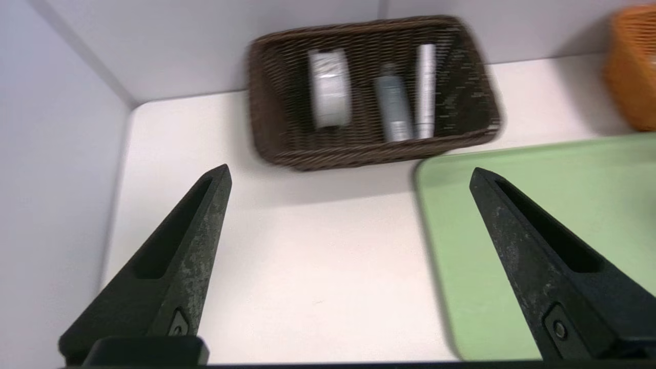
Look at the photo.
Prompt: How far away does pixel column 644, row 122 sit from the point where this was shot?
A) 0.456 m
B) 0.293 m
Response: A) 0.456 m

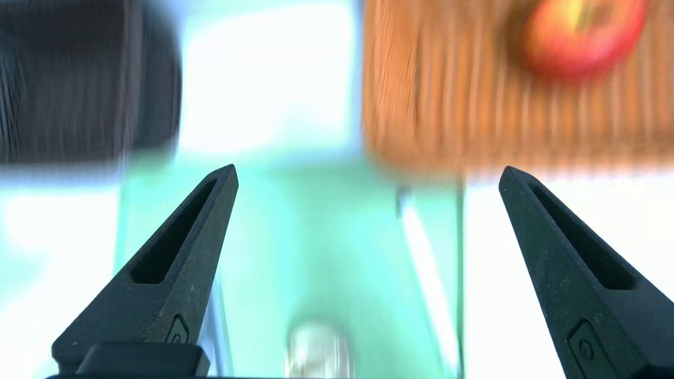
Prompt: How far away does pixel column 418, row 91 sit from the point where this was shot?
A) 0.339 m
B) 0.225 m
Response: A) 0.339 m

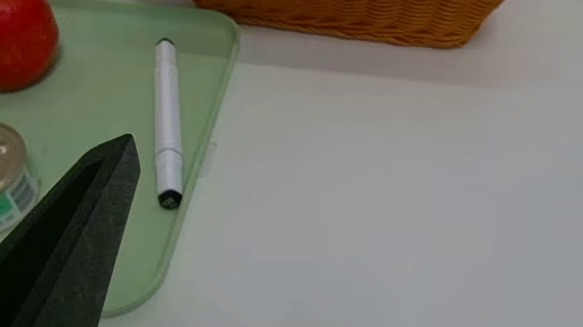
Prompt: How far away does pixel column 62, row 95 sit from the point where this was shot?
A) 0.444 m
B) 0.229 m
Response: A) 0.444 m

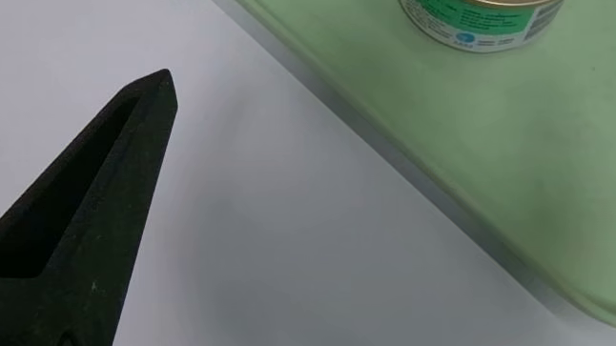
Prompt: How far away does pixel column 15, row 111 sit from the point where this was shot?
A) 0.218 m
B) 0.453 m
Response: A) 0.218 m

